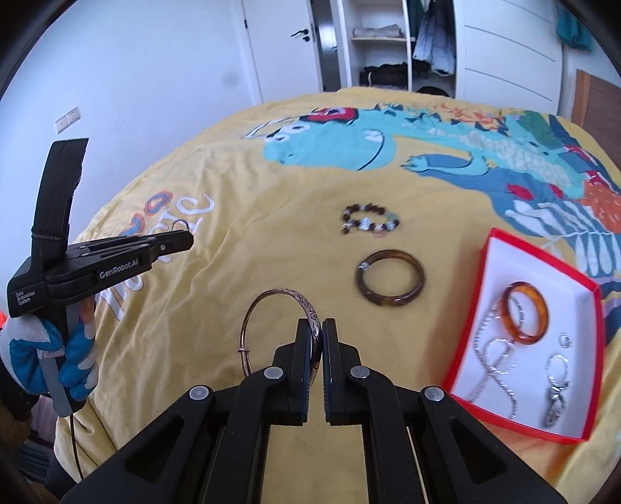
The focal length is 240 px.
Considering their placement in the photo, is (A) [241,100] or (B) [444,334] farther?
(A) [241,100]

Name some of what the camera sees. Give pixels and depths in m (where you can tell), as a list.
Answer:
- silver chain (493, 365)
- ring (179, 225)
- thin silver bangle (268, 306)
- red box (465, 333): 0.181 m
- beaded bracelet (369, 218)
- amber bangle (525, 317)

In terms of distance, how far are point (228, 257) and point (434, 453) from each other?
0.32 meters

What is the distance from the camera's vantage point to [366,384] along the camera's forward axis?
0.07 metres

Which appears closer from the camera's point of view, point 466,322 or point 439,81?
point 466,322

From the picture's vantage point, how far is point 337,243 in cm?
30.3

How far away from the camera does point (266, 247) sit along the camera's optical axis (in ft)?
1.03

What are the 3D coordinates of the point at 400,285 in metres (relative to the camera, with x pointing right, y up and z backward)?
(0.092, -0.023, -0.249)

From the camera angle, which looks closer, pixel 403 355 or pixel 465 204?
pixel 403 355

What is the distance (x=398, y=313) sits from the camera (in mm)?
228

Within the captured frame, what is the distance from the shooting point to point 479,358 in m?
0.18

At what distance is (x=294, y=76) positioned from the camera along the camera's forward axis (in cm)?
151.4

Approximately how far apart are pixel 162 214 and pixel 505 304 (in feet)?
1.89

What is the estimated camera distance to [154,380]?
19.6 cm

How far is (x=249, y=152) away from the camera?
1.749 feet

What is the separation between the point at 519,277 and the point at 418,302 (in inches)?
5.91

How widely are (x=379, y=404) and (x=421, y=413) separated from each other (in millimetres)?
16

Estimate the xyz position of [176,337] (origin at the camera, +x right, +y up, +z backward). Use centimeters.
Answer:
(-16.0, -8.4, -23.3)
